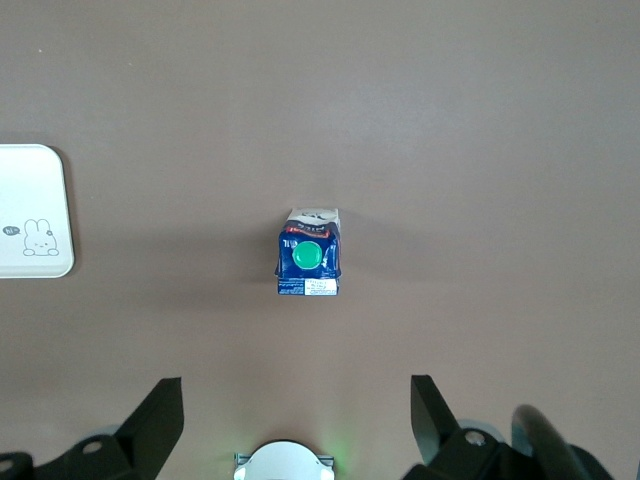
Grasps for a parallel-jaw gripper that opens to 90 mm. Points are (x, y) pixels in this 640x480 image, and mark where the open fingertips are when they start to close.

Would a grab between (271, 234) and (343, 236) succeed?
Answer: Yes

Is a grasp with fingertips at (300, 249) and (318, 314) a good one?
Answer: No

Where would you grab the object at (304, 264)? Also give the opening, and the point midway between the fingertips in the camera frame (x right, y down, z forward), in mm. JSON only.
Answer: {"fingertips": [[270, 259], [346, 259]], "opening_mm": 90, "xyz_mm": [-16, 21, 458]}

